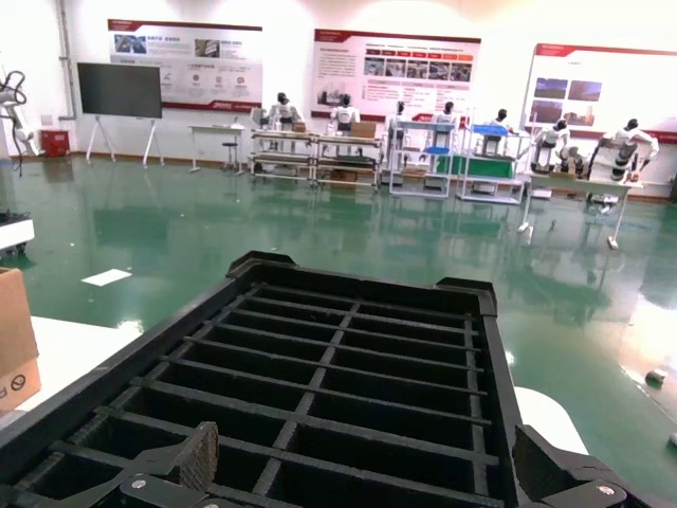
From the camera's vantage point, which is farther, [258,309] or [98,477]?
[258,309]

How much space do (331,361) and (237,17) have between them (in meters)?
6.837

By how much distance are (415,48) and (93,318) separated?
216.86 inches

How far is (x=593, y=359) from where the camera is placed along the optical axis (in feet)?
7.215

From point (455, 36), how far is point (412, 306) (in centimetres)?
628.6

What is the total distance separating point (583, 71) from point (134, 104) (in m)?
6.470

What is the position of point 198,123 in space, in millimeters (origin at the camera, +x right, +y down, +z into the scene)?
(-2239, -2100, 6491)

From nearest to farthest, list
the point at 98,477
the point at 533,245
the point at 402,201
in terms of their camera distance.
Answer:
1. the point at 98,477
2. the point at 533,245
3. the point at 402,201

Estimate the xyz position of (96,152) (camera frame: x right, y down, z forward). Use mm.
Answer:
(-3961, -1687, 6670)

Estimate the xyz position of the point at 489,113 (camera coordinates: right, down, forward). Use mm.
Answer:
(2145, -2066, 5956)

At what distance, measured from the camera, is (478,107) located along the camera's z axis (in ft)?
19.536

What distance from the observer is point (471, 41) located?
5.770m

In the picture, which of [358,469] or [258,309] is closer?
[358,469]

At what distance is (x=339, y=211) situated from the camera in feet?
15.778

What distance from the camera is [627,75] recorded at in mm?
5551

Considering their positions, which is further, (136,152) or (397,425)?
(136,152)

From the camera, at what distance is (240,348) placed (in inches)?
17.19

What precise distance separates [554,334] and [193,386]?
98.63 inches

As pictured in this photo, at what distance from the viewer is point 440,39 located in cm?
581.0

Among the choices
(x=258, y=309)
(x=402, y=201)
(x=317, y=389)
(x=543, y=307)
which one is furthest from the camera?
(x=402, y=201)

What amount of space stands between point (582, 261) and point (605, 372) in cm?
192.9

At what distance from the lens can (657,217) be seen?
221.39 inches

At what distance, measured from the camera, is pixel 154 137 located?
21.554ft
